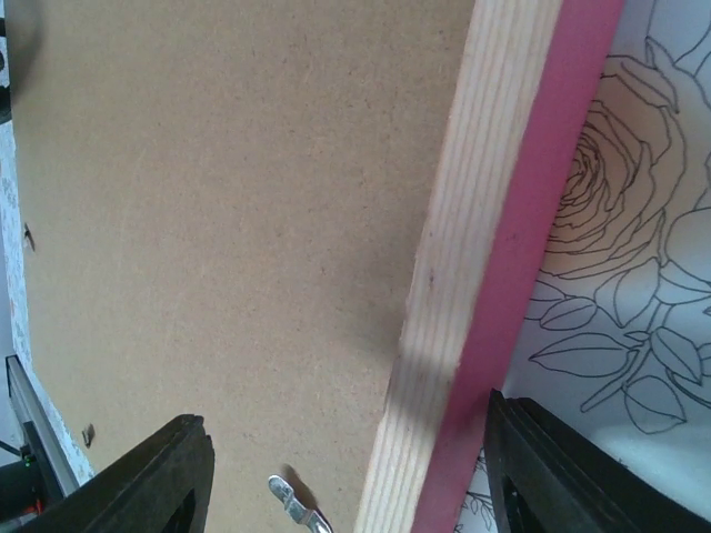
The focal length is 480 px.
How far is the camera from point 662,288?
0.252 feet

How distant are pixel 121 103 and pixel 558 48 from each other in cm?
17.9

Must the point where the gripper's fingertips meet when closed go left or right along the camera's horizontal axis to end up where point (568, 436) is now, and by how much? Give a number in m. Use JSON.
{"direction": "right", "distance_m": 0.035}

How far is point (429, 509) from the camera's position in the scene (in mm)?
100

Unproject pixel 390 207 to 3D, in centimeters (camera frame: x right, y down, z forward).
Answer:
(0.7, -1.3, 10.3)

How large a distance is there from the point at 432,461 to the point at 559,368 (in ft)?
0.099

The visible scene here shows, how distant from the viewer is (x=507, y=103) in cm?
7.9

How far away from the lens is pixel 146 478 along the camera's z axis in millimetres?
67

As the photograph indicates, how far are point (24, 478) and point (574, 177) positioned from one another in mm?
668

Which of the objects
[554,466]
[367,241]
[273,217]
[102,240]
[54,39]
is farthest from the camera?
[54,39]

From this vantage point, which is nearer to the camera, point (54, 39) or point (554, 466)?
point (554, 466)

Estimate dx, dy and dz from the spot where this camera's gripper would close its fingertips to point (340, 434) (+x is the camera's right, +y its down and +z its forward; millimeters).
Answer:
(-3, 8, 25)

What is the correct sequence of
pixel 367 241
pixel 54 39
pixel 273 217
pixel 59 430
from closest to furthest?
pixel 367 241, pixel 273 217, pixel 54 39, pixel 59 430

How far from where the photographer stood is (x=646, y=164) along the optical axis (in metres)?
0.077

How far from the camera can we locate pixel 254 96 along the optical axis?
0.431 feet

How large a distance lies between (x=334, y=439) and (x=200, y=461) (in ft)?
0.135

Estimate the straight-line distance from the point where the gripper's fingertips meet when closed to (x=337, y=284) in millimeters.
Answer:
37

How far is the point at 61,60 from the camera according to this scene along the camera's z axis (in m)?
0.242

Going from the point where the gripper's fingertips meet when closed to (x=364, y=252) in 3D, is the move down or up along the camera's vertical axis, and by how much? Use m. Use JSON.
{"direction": "up", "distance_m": 0.038}

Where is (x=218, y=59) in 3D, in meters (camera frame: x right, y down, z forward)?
(-0.041, -0.062, 0.142)

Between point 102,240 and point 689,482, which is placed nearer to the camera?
point 689,482

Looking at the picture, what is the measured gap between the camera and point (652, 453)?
8.0 centimetres

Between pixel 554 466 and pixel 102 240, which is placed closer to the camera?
pixel 554 466

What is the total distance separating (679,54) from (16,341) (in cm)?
83.9

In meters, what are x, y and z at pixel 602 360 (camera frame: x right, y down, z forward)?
(0.043, 0.016, 0.084)

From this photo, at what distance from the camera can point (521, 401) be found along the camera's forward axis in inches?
3.59
